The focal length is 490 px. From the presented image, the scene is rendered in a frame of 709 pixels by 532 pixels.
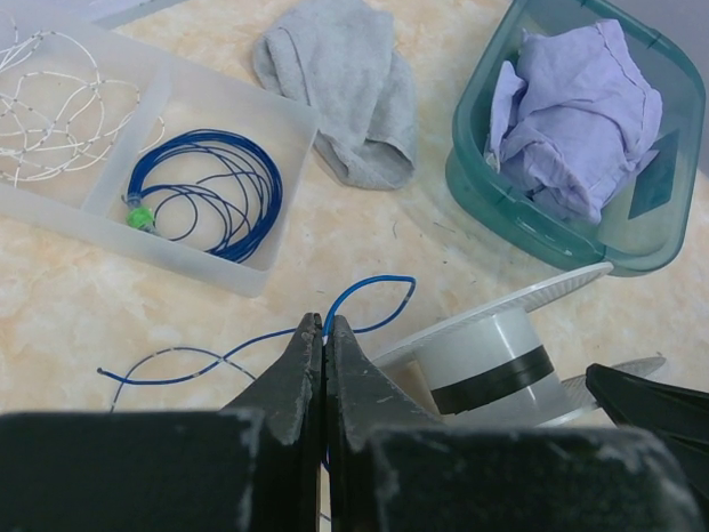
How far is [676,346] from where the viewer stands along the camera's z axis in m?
0.540

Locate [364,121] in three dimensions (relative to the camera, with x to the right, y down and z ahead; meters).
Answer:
(0.009, -0.145, 0.495)

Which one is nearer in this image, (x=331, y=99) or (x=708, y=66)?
(x=331, y=99)

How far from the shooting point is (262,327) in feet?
1.342

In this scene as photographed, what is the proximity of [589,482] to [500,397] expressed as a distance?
0.290 m

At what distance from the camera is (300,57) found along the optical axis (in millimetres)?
486

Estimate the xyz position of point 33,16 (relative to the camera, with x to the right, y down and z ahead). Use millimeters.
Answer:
(-285, -222, 416)

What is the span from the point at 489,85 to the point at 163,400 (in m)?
0.427

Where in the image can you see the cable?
(176,361)

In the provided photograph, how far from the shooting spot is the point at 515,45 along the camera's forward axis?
57.1 cm

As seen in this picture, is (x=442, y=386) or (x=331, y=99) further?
(x=331, y=99)

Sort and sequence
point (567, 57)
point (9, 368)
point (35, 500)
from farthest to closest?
1. point (567, 57)
2. point (9, 368)
3. point (35, 500)

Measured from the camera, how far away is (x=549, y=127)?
0.525 m

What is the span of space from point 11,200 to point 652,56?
0.705 m

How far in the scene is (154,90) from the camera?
1.411ft

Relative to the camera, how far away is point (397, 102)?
0.502 metres

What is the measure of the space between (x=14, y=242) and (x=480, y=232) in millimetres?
426

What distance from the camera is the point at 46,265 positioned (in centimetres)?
37.3
